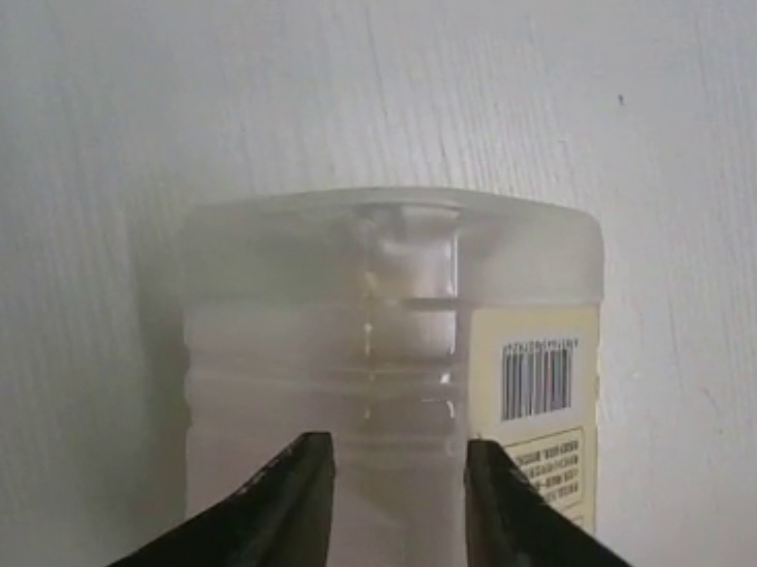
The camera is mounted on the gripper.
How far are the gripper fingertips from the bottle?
3.2 centimetres
